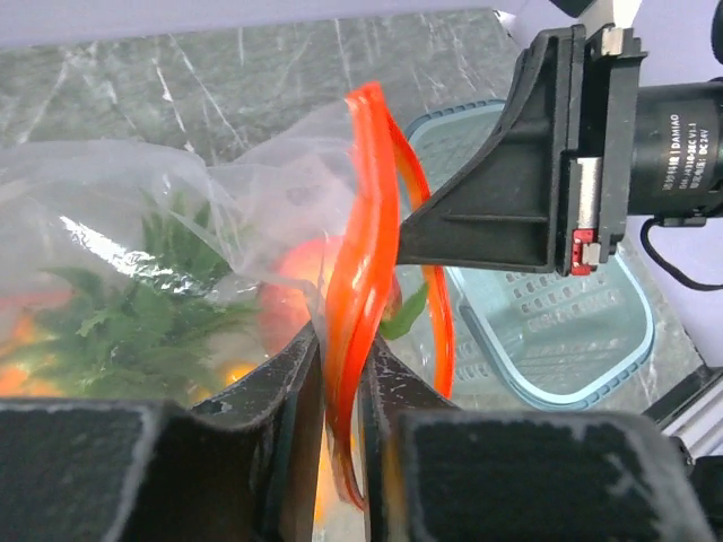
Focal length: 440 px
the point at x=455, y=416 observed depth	3.8 cm.
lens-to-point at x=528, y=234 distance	20.2 cm.
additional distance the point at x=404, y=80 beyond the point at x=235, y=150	13.3 cm.
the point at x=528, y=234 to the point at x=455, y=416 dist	18.0 cm.
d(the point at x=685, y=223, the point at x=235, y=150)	46.2 cm.
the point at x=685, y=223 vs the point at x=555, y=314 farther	The point at x=555, y=314.
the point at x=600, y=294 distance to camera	47.3 cm.
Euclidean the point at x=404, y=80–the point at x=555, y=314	40.1 cm.
